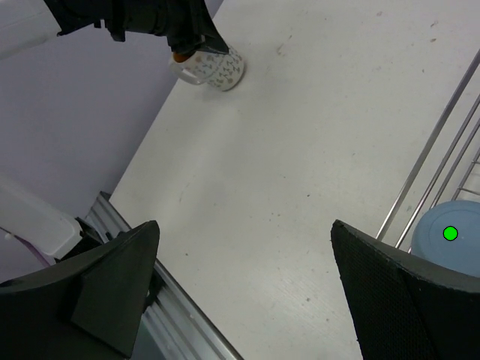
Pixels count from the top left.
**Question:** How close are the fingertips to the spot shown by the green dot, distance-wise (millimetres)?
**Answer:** 141

